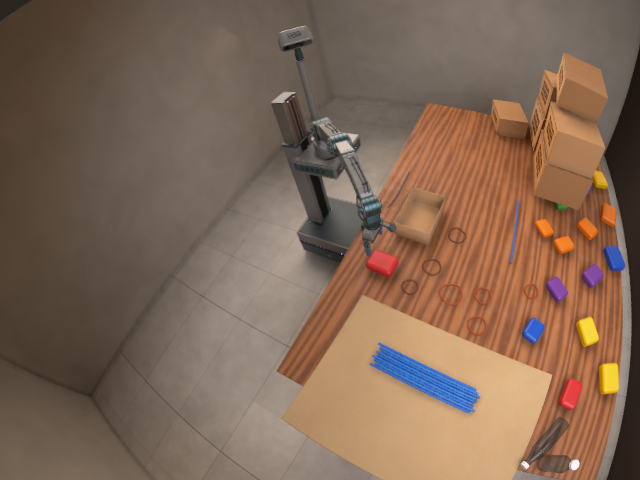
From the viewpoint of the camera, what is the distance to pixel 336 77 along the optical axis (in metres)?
3.719

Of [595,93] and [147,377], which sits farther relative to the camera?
[147,377]

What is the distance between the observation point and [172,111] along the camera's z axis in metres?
2.070

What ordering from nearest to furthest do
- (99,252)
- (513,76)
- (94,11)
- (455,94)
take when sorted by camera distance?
(94,11) → (99,252) → (513,76) → (455,94)

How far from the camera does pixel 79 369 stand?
1.777m

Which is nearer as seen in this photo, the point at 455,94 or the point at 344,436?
the point at 344,436

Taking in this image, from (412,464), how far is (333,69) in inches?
167.44

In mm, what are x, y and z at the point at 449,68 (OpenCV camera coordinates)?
(1519, -2011, 2818)

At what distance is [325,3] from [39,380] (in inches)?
191.87

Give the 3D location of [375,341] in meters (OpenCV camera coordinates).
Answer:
(0.220, 0.402, 1.105)

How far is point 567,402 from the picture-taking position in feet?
2.314

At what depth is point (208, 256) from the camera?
2.603 metres

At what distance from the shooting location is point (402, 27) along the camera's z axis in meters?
2.690

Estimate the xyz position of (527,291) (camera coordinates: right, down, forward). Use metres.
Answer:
(0.915, 0.227, 1.063)

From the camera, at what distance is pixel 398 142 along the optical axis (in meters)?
3.039

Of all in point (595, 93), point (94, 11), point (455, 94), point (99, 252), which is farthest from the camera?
point (455, 94)

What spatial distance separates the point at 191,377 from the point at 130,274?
3.341ft

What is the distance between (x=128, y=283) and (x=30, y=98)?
66.36 inches

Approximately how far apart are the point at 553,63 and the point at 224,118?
138.48 inches

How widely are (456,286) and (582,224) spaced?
84.3 centimetres

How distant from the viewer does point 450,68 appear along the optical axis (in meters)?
2.812

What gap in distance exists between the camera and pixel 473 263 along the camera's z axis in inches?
47.81
